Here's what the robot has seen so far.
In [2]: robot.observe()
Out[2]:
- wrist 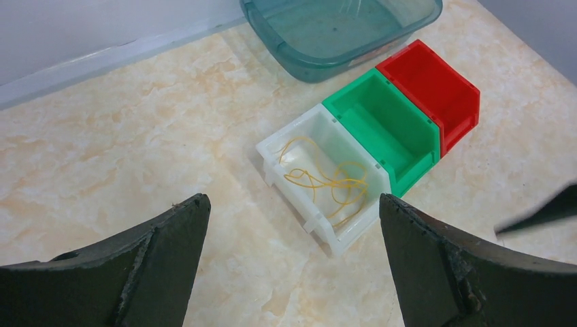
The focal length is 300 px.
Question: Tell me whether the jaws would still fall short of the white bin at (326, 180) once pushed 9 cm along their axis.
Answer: Yes

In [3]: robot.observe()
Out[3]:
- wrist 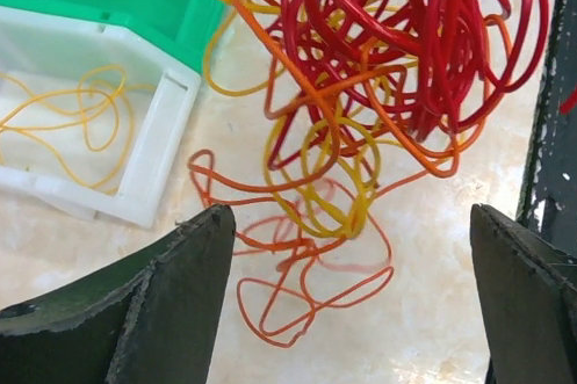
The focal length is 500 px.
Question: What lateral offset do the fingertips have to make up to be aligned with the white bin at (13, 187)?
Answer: For the white bin at (13, 187): 20.2 cm to the left.

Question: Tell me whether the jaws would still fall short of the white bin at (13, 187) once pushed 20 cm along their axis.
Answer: No

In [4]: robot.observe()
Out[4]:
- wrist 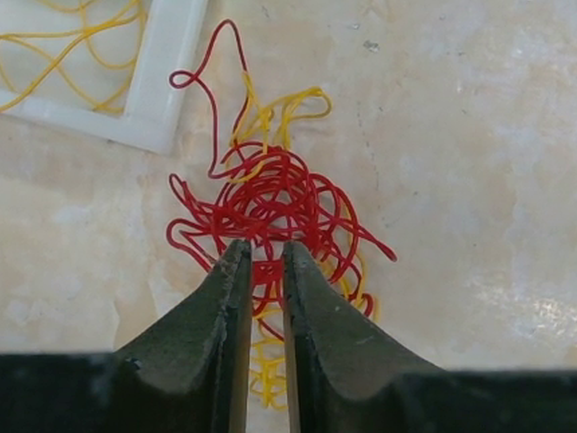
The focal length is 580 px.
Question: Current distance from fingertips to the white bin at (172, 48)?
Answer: 18.6 cm from the fingertips.

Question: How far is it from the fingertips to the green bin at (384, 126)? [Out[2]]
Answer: 40.9 cm from the fingertips.

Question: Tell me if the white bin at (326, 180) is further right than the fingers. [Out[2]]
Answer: Yes

